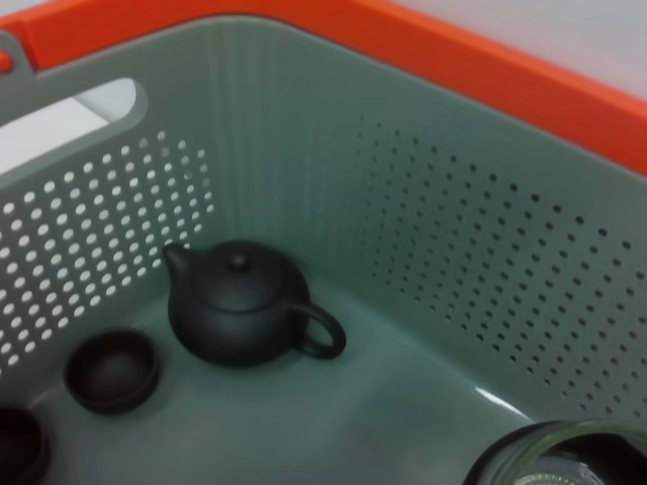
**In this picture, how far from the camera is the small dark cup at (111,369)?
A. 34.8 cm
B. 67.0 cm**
A.

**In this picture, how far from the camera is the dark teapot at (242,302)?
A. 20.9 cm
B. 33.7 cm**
B.

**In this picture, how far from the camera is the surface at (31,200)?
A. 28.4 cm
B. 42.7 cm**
A.

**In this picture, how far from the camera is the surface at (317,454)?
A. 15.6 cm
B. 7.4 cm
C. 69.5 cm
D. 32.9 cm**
D.

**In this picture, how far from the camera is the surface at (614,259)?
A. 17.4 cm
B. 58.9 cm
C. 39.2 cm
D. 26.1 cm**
D.

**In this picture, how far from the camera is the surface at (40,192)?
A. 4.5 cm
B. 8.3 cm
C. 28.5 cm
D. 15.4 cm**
C.

